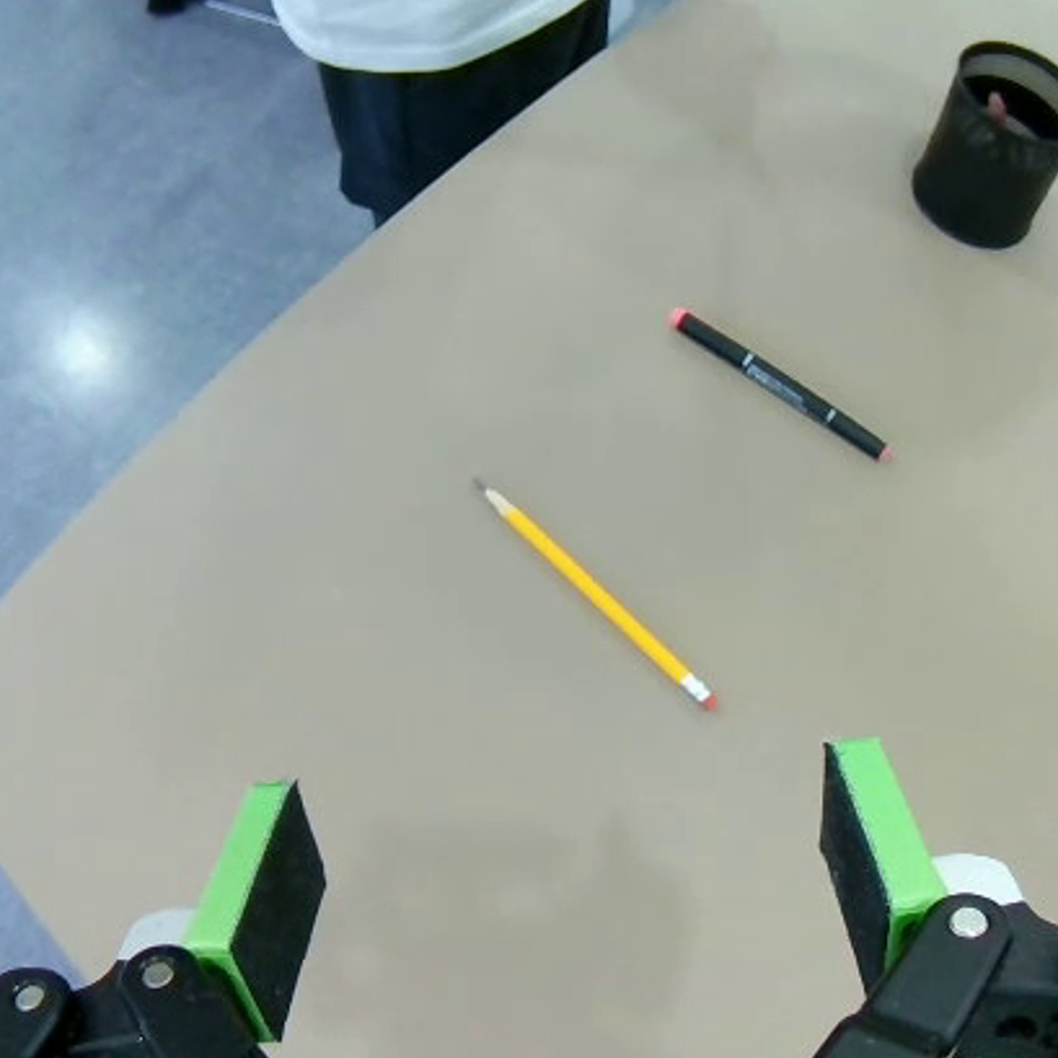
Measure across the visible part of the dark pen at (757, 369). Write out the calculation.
Actual size ~ 13.4 cm
Endpoints: (673, 314), (885, 454)
Apparent size = sqrt((885 - 673)**2 + (454 - 314)**2) = 254 px
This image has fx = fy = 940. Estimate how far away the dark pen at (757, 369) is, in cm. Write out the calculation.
Depth = focal length * actual size / apparent size = 940 * 13.4 / 254 = 49.6 cm
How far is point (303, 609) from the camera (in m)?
0.452
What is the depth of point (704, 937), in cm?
39.1
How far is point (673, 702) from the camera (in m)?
0.430
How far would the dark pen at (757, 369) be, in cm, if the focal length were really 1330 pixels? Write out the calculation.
Depth = focal length * actual size / apparent size = 1330 * 13.4 / 254 = 70.2 cm
